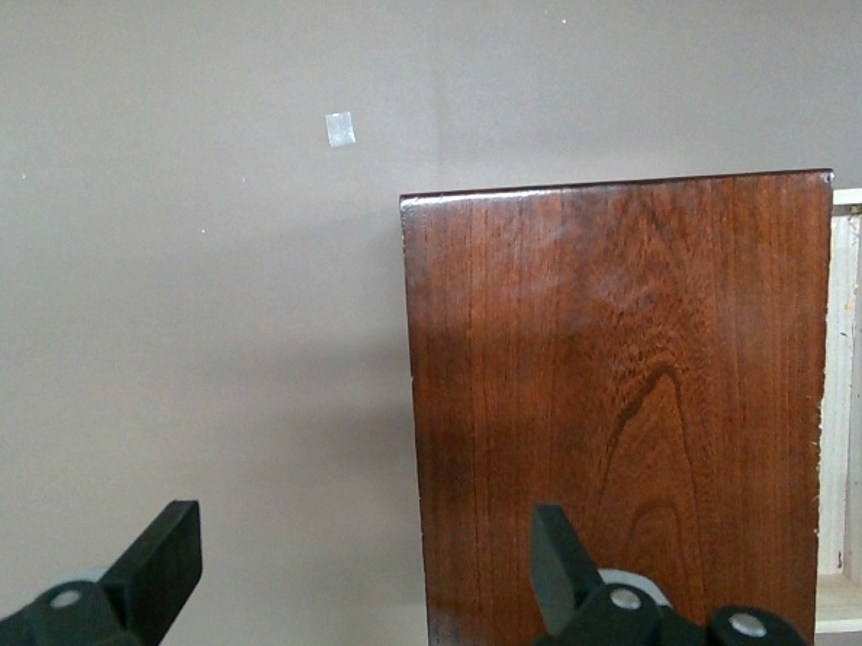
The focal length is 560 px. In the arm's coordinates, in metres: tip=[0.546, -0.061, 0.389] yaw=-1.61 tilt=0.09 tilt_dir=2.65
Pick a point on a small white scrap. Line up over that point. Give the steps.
Small white scrap: pixel (341, 134)
Going straight down, the gripper lands at: (406, 300)
Gap right in the image ≈ -0.058 m
Gap up in the image ≈ 0.160 m
Image right, in the arm's axes = (cos(yaw), sin(yaw)) = (cos(-1.61), sin(-1.61)) = (-0.039, -0.999)
Image up, in the arm's axes = (-sin(yaw), cos(yaw)) = (0.999, -0.039)
Move = gap right × image right + gap up × image up = -0.058 × (-0.039, -0.999) + 0.160 × (0.999, -0.039) = (0.162, 0.052) m
New position = tip + move = (0.546, -0.061) + (0.162, 0.052) = (0.708, -0.009) m
Distance to move = √(0.162² + 0.052²) = 0.170 m
Already lined up (within 0.02 m)? 0.170 ≥ 0.02, so no
